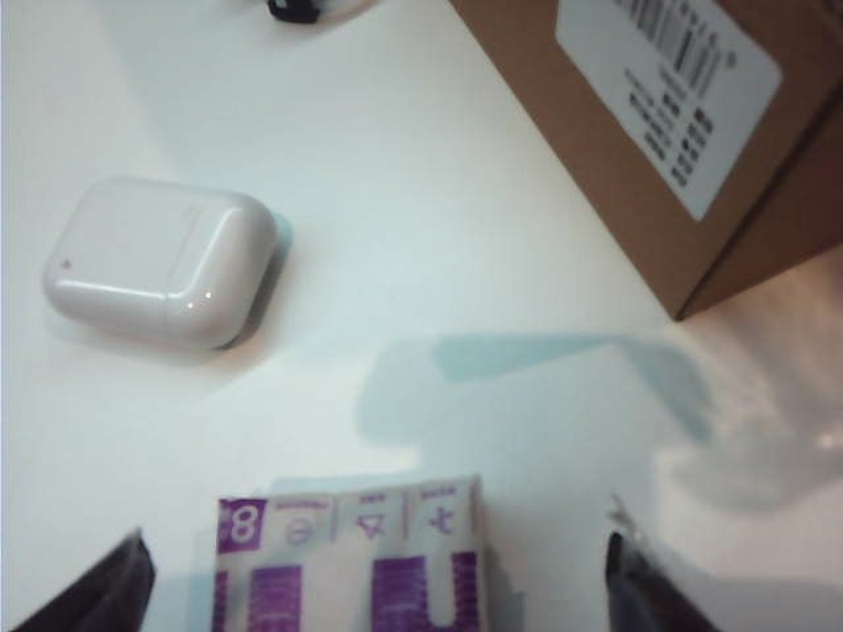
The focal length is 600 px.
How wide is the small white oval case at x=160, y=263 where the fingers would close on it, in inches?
Looks like 2.0in.
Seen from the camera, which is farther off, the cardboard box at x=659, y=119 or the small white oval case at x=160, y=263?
My answer is the small white oval case.
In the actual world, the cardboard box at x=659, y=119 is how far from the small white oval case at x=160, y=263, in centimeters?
Estimated: 11.7cm.
